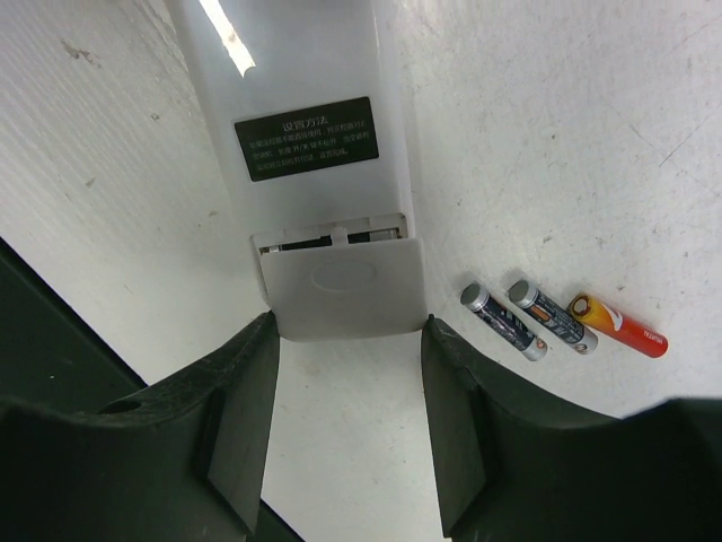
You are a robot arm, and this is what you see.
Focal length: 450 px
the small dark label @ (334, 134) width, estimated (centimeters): 1.6
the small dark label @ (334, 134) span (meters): 0.036
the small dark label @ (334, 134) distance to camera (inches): 4.7
